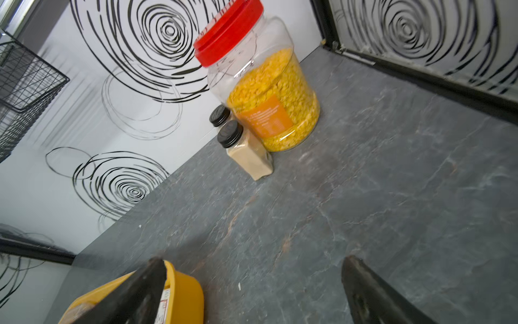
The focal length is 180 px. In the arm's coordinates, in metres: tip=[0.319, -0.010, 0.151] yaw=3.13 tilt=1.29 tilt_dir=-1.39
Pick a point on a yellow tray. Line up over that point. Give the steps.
Yellow tray: pixel (186, 294)
Going straight down, the gripper lands at: (333, 306)
Error right in the picture ≈ -0.171 m
Error up in the picture ≈ 0.018 m
Picture right, in the arm's axes = (cos(yaw), sin(yaw)) = (cos(3.13), sin(3.13)) = (-1.000, 0.012)
Picture up, in the arm's axes = (-sin(yaw), cos(yaw)) = (-0.012, -1.000)
Move = error right * picture right + error up * picture up = -0.171 * (-1.000, 0.012) + 0.018 * (-0.012, -1.000) = (0.171, -0.020) m
New position = tip + move = (0.319, -0.010) + (0.171, -0.020) = (0.490, -0.030) m
Distance to move = sqrt(0.171^2 + (-0.020)^2) = 0.172 m
Lined up before the move (within 0.02 m)? 0.172 >= 0.02, so no
